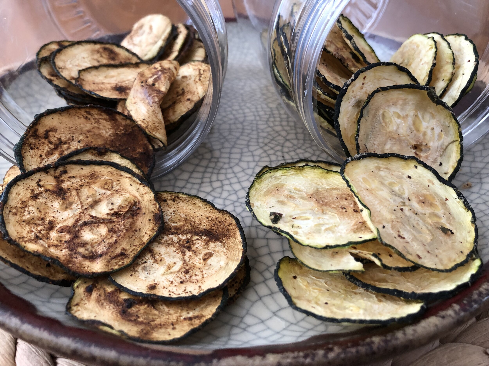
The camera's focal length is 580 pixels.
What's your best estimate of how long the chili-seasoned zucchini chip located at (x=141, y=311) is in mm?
42 mm
